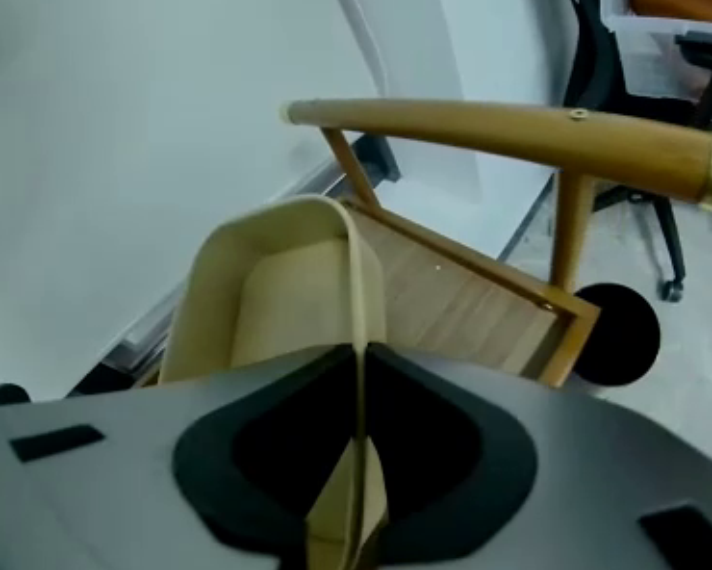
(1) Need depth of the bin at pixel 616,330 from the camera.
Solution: around 59.9 centimetres
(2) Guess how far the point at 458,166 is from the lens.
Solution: around 53.9 centimetres
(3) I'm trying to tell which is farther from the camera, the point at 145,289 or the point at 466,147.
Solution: the point at 145,289
